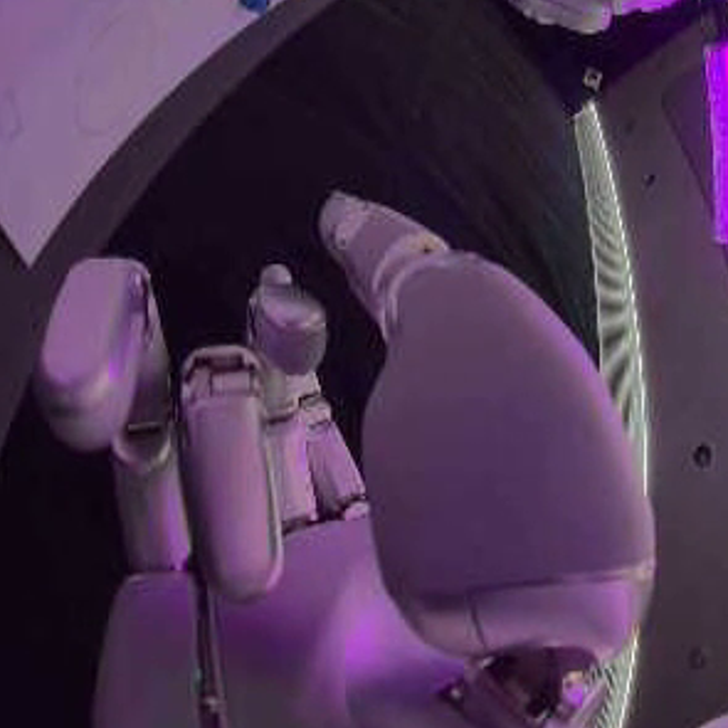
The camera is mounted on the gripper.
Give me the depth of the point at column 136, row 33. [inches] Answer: The camera is separated from the point at column 136, row 33 by 4.8in.
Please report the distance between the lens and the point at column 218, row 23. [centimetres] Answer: In this image, the depth of the point at column 218, row 23 is roughly 19.5cm.
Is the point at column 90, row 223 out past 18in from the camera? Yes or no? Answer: no
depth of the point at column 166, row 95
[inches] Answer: The depth of the point at column 166, row 95 is 8.1in.
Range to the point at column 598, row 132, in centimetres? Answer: From the viewpoint of this photo, the point at column 598, row 132 is 197.0cm away.
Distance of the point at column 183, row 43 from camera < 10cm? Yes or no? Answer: no
